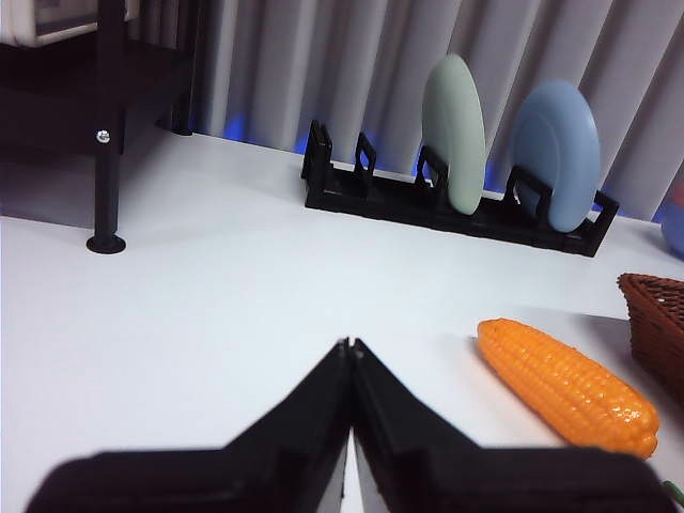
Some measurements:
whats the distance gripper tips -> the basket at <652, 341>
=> roughly 37.7 cm
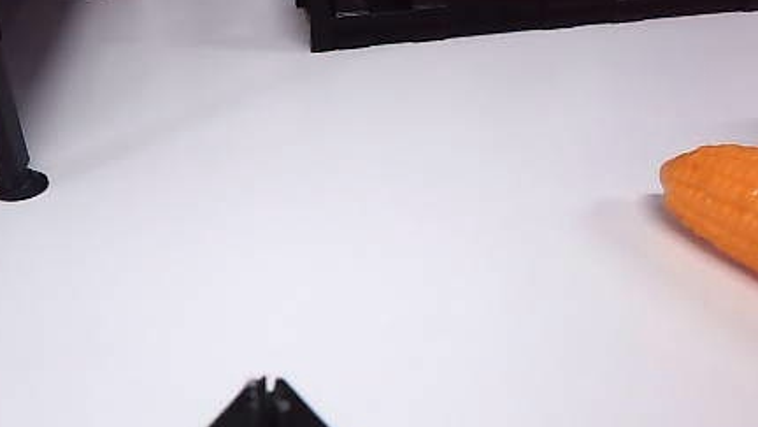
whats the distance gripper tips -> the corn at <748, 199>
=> roughly 24.9 cm
